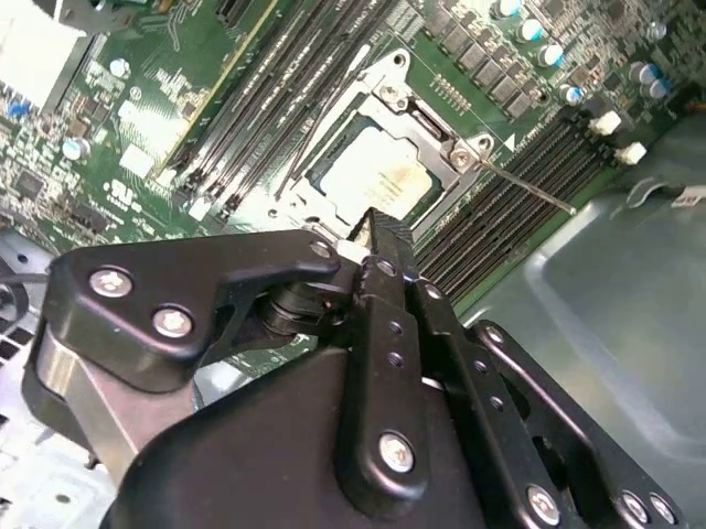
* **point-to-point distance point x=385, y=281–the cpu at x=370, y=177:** 3.8 inches
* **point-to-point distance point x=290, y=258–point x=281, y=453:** 2.0 inches
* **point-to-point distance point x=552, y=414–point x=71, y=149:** 8.9 inches
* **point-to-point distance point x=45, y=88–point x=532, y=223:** 9.4 inches
